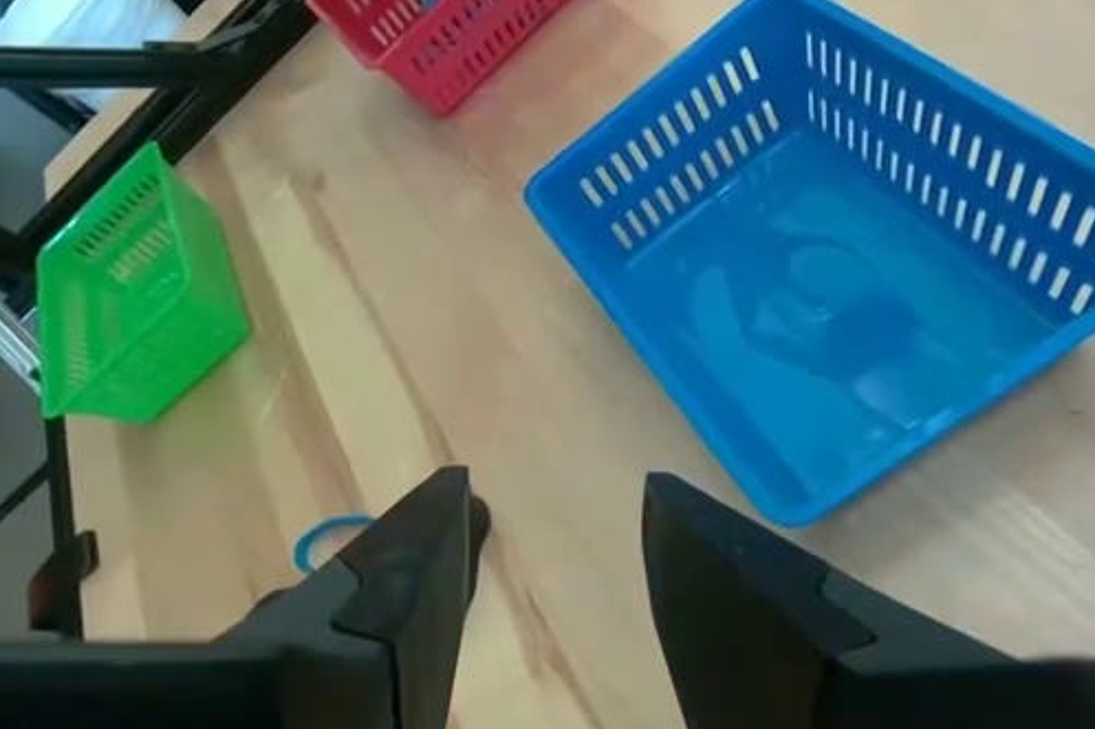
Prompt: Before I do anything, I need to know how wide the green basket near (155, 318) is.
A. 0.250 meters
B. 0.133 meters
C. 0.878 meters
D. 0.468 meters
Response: B

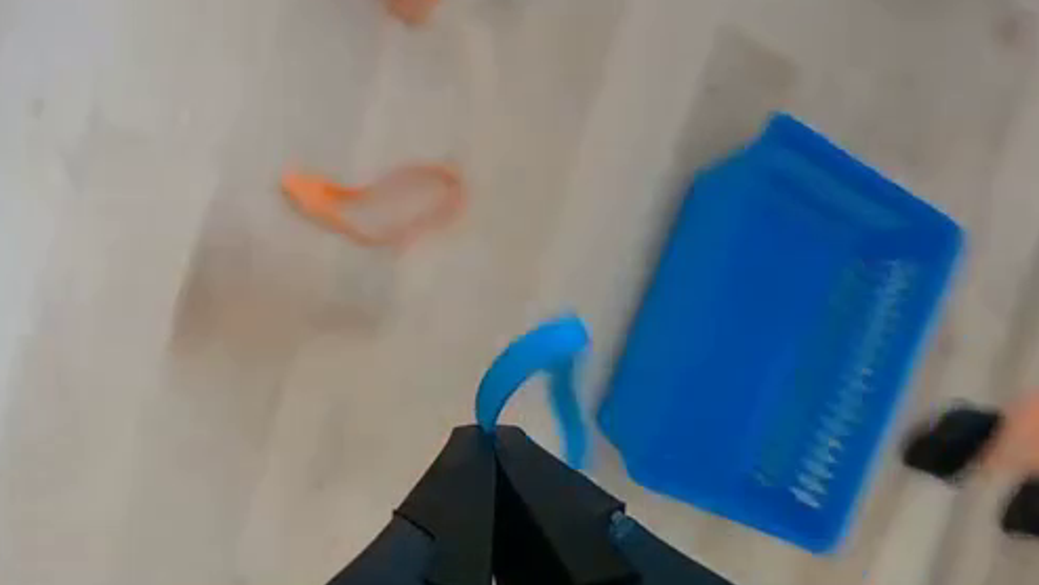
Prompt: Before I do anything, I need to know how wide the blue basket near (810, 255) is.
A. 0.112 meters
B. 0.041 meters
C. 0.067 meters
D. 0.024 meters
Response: A

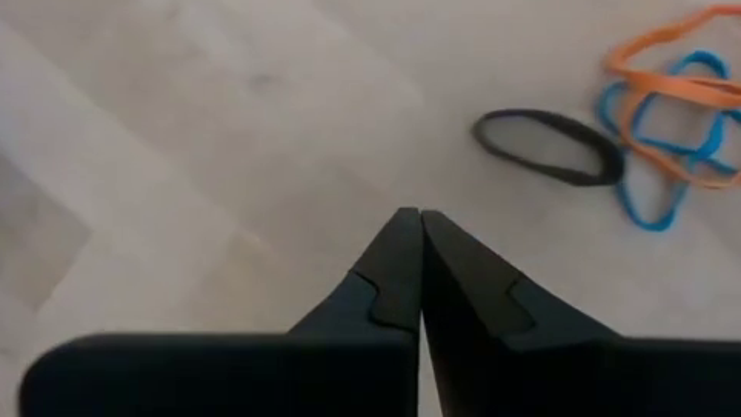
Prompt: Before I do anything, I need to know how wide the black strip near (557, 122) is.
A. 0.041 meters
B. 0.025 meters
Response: B

